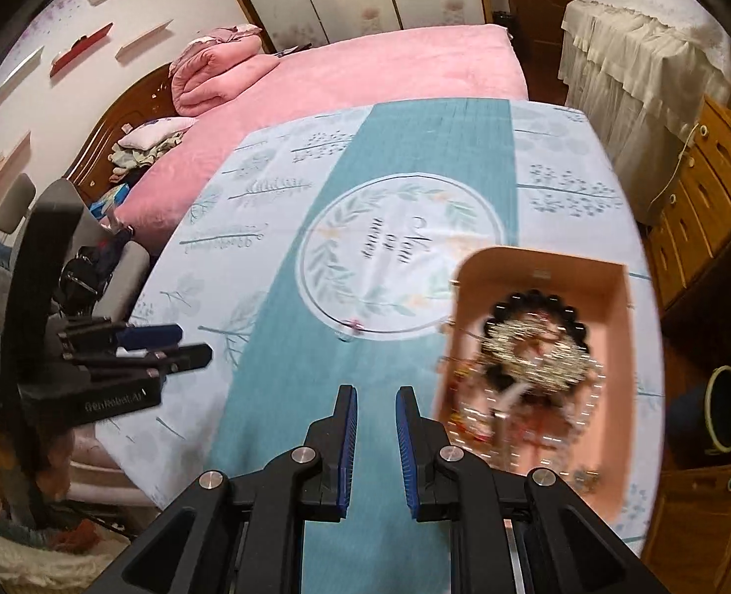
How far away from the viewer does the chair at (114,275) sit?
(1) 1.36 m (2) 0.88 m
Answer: 2
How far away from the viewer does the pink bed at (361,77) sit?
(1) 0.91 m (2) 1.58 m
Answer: 1
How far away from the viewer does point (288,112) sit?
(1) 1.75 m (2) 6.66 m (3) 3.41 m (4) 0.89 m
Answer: 4
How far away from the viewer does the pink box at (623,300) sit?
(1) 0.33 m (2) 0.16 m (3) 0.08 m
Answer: 2
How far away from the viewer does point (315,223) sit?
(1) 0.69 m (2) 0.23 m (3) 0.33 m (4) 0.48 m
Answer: 3
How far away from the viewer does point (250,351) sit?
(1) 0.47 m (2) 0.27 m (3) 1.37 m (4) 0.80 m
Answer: 2
